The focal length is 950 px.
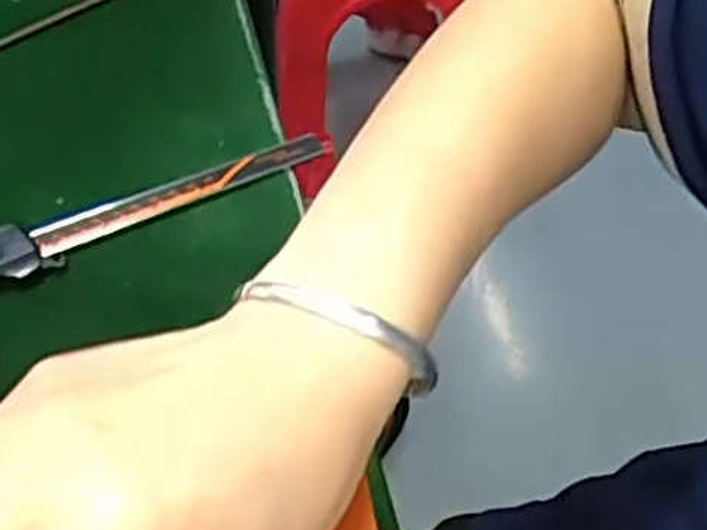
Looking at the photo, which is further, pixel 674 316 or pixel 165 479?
pixel 674 316

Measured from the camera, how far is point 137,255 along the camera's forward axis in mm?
443

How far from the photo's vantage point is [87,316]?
428mm

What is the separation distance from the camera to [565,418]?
979mm

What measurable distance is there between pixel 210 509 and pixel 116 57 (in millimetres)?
411

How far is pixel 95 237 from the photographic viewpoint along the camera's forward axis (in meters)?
0.447

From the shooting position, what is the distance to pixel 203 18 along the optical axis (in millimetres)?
567

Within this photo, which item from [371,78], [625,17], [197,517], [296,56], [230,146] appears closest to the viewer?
[197,517]

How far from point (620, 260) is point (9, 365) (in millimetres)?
621

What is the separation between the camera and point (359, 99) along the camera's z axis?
168.9cm

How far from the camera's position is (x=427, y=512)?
3.305 feet

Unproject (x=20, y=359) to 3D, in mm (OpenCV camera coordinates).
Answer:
(-144, 41, 405)

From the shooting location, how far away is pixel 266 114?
0.509 metres

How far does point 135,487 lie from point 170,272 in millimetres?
263

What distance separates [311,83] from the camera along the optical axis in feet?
4.363

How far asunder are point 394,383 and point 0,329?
24.4 cm

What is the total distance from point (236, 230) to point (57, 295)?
3.47 inches

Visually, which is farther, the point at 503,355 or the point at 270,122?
the point at 503,355

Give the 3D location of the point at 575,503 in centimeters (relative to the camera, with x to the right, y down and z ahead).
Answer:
(11.8, 12.7, 51.0)

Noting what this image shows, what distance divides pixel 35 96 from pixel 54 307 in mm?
148

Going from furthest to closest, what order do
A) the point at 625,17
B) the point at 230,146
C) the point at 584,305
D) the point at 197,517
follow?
the point at 584,305 > the point at 230,146 > the point at 625,17 > the point at 197,517

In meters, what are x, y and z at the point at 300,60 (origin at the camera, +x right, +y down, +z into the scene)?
(-0.073, -0.280, 1.303)

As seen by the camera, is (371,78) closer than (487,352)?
No
